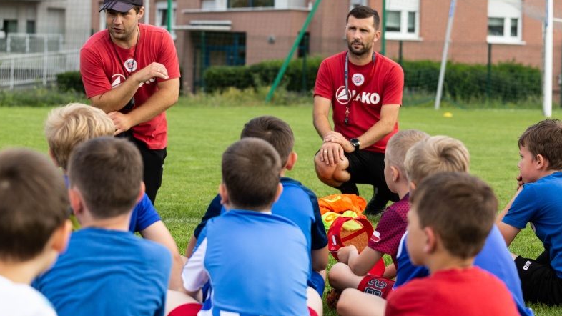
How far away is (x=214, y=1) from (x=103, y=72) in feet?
96.4

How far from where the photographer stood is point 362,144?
693 centimetres

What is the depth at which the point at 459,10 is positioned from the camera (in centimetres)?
3087

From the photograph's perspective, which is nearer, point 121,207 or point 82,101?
point 121,207

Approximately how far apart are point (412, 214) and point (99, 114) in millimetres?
1965

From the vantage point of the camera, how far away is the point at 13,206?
2044 millimetres

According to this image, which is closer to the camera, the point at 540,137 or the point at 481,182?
the point at 481,182

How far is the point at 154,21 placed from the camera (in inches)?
1359

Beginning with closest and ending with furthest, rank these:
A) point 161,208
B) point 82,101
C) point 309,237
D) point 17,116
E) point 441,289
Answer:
point 441,289, point 309,237, point 161,208, point 17,116, point 82,101

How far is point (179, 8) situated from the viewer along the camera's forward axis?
3535 cm

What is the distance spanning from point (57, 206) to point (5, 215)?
14 cm

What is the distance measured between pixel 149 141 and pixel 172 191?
6.58 feet

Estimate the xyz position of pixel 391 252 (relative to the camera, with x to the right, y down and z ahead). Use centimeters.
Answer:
(50, 43, 368)

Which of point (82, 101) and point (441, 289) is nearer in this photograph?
point (441, 289)

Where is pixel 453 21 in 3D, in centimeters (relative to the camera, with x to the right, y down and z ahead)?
(656, -518, 3074)

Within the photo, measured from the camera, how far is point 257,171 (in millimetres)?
3092

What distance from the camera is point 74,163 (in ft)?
8.96

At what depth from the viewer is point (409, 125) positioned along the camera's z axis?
55.0 feet

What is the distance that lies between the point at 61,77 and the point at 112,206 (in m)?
27.8

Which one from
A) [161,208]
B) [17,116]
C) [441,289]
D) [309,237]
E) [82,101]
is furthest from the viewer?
[82,101]

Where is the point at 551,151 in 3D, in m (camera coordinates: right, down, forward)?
(1.44, -0.03, 4.28)

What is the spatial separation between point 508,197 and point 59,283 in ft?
20.5

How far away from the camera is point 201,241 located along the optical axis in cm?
333
